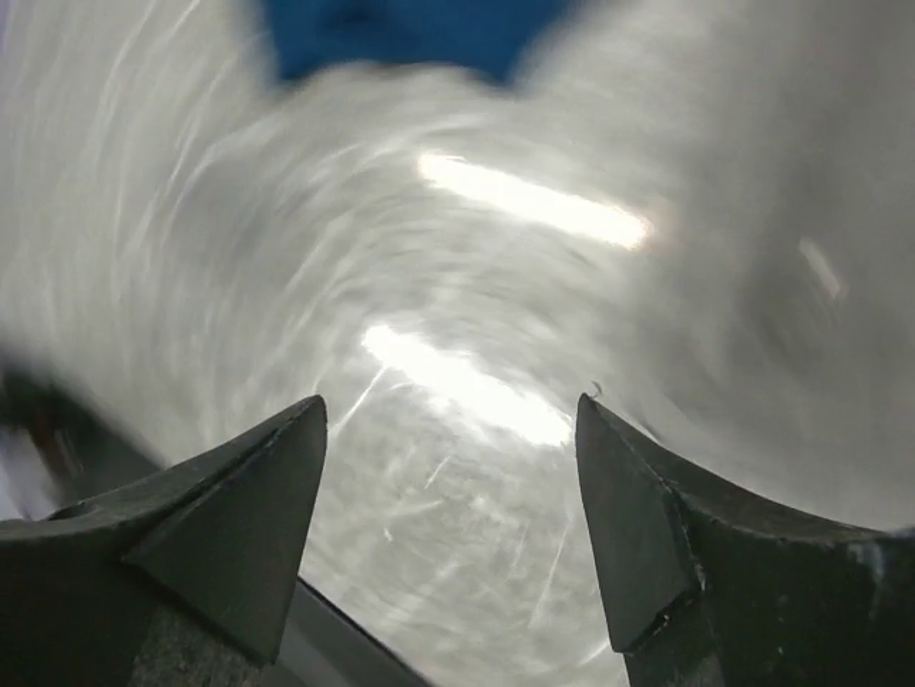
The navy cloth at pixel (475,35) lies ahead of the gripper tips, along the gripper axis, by 28.2cm.
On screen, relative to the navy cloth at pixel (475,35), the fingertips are lower.
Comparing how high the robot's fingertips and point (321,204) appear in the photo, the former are lower.
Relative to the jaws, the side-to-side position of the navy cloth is 0.7cm right.
